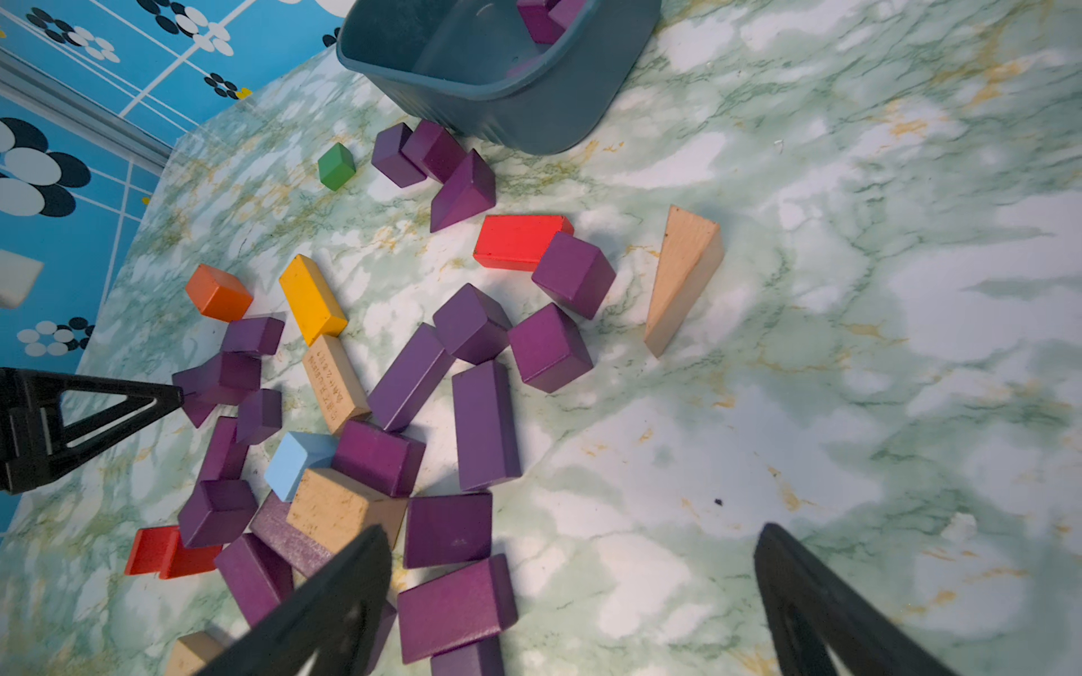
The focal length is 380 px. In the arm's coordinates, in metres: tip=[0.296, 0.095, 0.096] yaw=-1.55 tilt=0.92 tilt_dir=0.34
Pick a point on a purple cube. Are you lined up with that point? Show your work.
Purple cube: at (550, 353)
Going straight down, the gripper lands at: (637, 525)
Gap right in the picture ≈ -0.030 m
Gap up in the picture ≈ 0.070 m
Picture right, in the arm's axes = (cos(yaw), sin(yaw)) = (cos(-1.55), sin(-1.55)) = (0.021, -1.000)
Picture up, in the arm's axes = (-sin(yaw), cos(yaw)) = (1.000, 0.021)
Move = gap right × picture right + gap up × picture up = -0.030 × (0.021, -1.000) + 0.070 × (1.000, 0.021) = (0.069, 0.031) m
Target = tip + move = (0.296, 0.095) + (0.069, 0.031) = (0.365, 0.126) m
Length of the move = √(0.069² + 0.031²) = 0.076 m
Lined up (within 0.02 m)? 0.076 ≥ 0.02, so no
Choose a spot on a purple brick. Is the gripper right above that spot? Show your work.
Purple brick: at (490, 466)
Going straight down, the gripper lands at: (637, 525)
Gap right in the picture ≈ -0.070 m
Gap up in the picture ≈ 0.023 m
Picture right, in the arm's axes = (cos(yaw), sin(yaw)) = (cos(-1.55), sin(-1.55)) = (0.021, -1.000)
Picture up, in the arm's axes = (-sin(yaw), cos(yaw)) = (1.000, 0.021)
Move = gap right × picture right + gap up × picture up = -0.070 × (0.021, -1.000) + 0.023 × (1.000, 0.021) = (0.022, 0.070) m
Target = tip + move = (0.296, 0.095) + (0.022, 0.070) = (0.318, 0.165) m
Length of the move = √(0.022² + 0.070²) = 0.073 m
Lined up (within 0.02 m)? 0.073 ≥ 0.02, so no
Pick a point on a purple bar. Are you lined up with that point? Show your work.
Purple bar: at (257, 573)
Going straight down, the gripper lands at: (637, 525)
Gap right in the picture ≈ -0.229 m
Gap up in the picture ≈ -0.030 m
Picture right, in the arm's axes = (cos(yaw), sin(yaw)) = (cos(-1.55), sin(-1.55)) = (0.021, -1.000)
Picture up, in the arm's axes = (-sin(yaw), cos(yaw)) = (1.000, 0.021)
Move = gap right × picture right + gap up × picture up = -0.229 × (0.021, -1.000) + (-0.030) × (1.000, 0.021) = (-0.035, 0.228) m
Target = tip + move = (0.296, 0.095) + (-0.035, 0.228) = (0.261, 0.323) m
Length of the move = √((-0.035)² + 0.228²) = 0.231 m
Lined up (within 0.02 m)? 0.231 ≥ 0.02, so no
